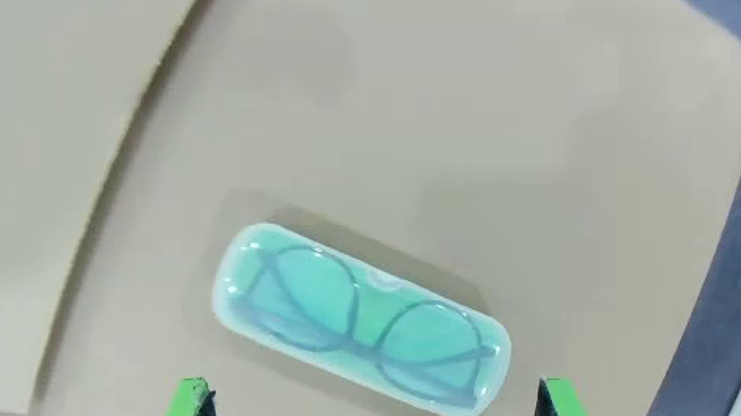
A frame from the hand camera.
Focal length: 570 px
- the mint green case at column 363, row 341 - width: 5.9 centimeters
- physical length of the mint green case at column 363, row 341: 16.1 centimeters
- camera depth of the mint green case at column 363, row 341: 28.7 centimeters
